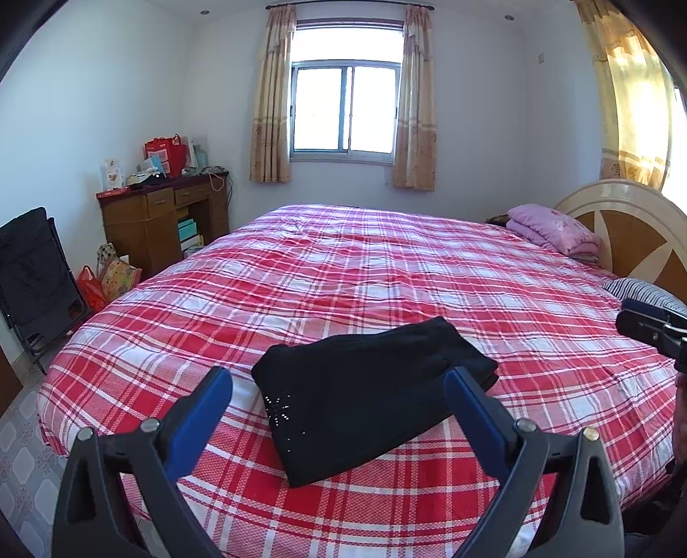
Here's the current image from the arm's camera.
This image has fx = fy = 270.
distance from camera to the spot at pixel 258,395 in m? Answer: 0.28m.
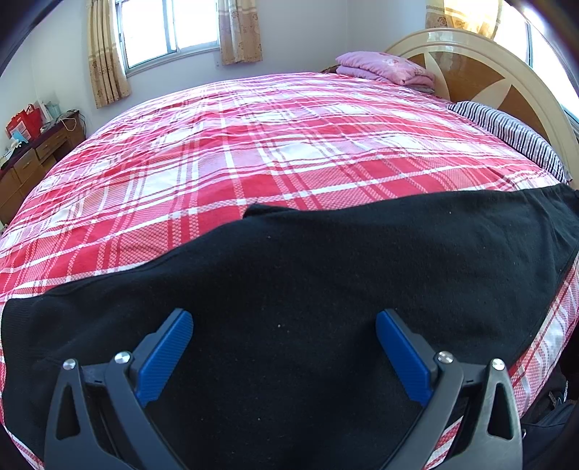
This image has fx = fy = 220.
distance from camera to the spot at pixel 344,71 in m? Answer: 1.07m.
